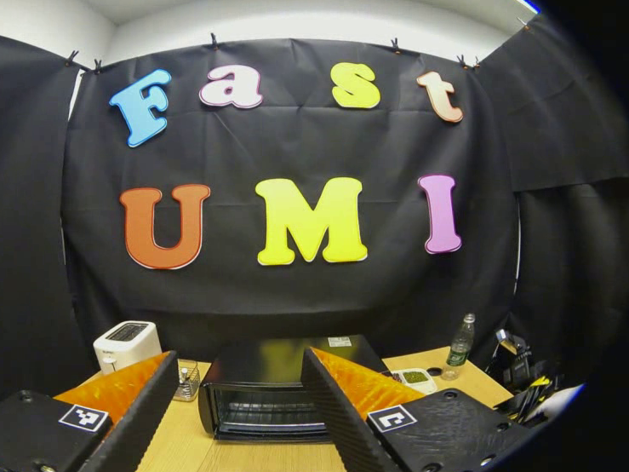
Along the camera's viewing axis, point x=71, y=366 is 541 millimeters out.
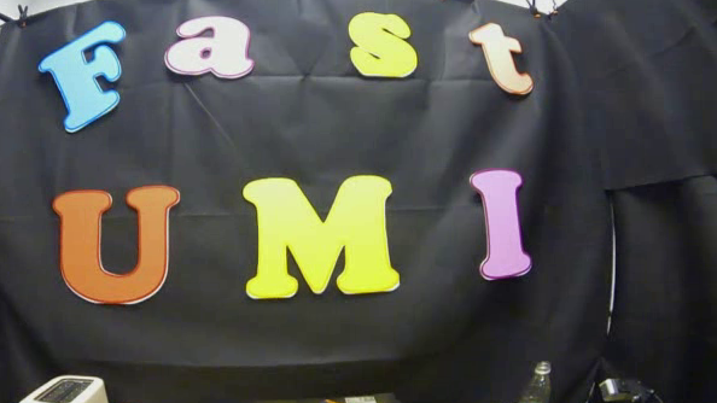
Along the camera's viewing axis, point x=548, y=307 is 892 millimeters out.
